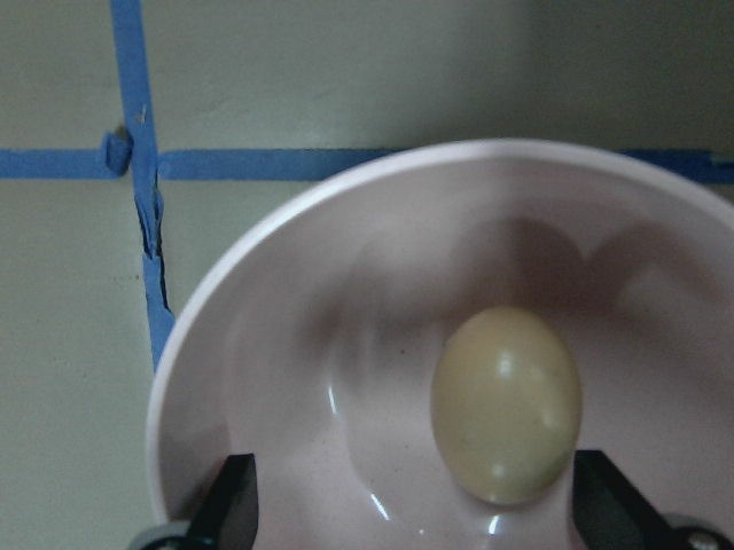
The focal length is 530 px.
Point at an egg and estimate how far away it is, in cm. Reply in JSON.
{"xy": [506, 386], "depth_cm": 14.3}
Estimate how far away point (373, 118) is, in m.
0.16
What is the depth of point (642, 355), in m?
0.15
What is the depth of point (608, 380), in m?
0.16
